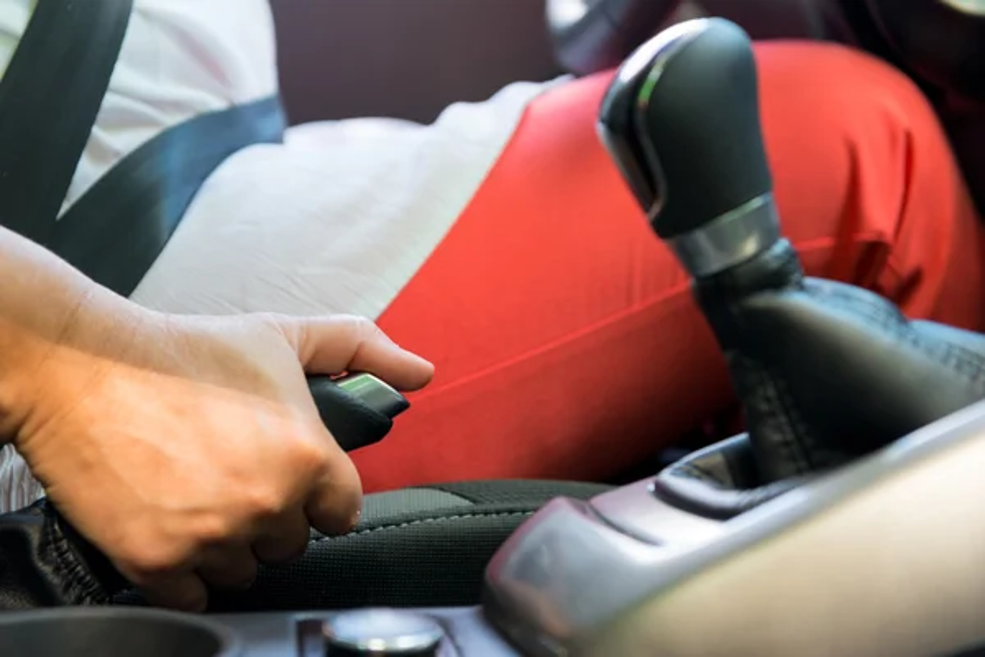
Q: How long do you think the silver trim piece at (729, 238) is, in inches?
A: 1.7
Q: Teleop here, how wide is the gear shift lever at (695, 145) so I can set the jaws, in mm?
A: 58
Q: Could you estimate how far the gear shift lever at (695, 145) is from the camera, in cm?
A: 72.7
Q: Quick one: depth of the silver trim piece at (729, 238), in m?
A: 0.735
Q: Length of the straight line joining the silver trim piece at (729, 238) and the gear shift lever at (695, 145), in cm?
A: 4.0
